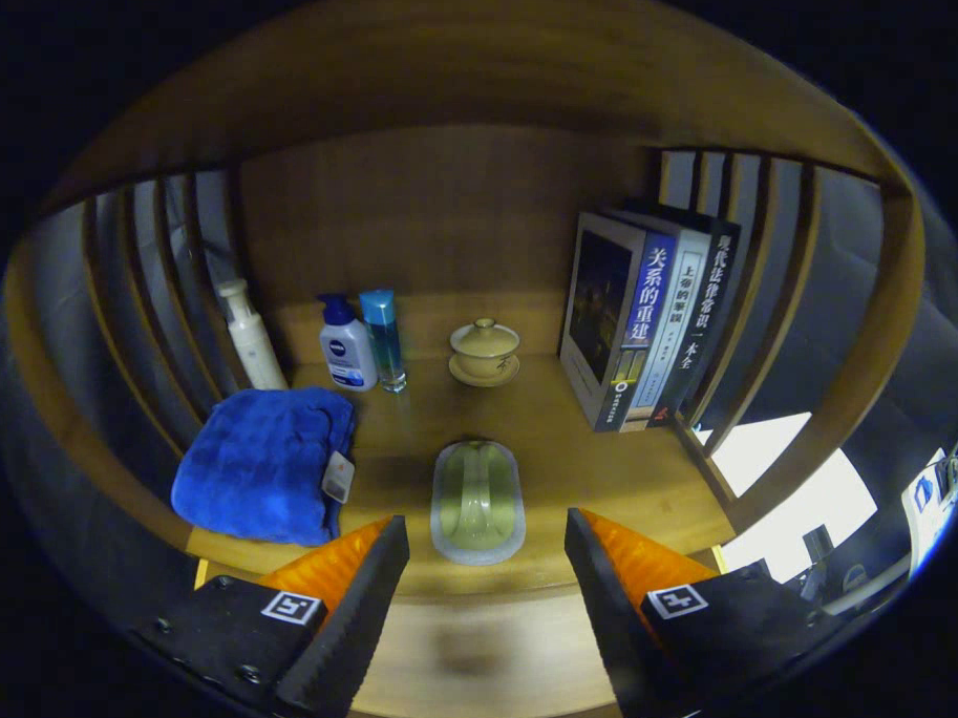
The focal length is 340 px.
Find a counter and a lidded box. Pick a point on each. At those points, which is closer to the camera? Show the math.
Counter: pixel (624, 478), depth ~ 31.5 cm
Lidded box: pixel (479, 503), depth ~ 23.3 cm
Depths: 23.3 < 31.5
Closer to the camera: lidded box
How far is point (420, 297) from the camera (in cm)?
43.3
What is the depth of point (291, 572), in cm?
8.3
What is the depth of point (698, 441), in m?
0.325
